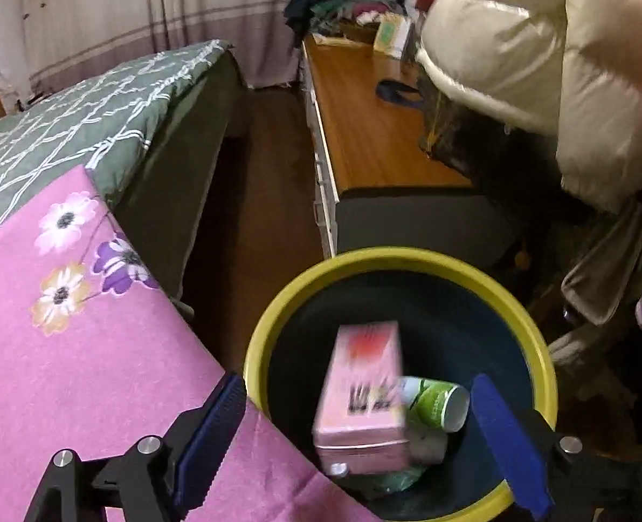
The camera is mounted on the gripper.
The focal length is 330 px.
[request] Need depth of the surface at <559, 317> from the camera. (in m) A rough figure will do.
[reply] 0.43 meters
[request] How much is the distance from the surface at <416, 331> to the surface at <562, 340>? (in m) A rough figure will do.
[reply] 0.24 meters
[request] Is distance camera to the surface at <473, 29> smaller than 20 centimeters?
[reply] nope
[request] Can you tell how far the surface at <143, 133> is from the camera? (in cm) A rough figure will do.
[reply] 76 centimeters
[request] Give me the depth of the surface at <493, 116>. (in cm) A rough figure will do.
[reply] 29 centimeters
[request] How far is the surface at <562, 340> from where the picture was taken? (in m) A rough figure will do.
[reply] 0.36 meters
